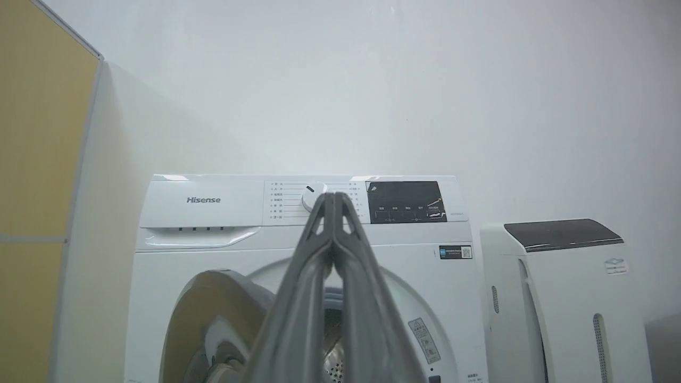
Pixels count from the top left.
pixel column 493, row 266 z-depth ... 792 mm
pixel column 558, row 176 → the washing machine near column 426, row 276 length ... 933 mm
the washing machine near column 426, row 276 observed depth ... 461 mm
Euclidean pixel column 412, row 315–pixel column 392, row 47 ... 974 mm
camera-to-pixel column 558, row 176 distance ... 1008 mm
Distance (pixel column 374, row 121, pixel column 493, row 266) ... 626 mm
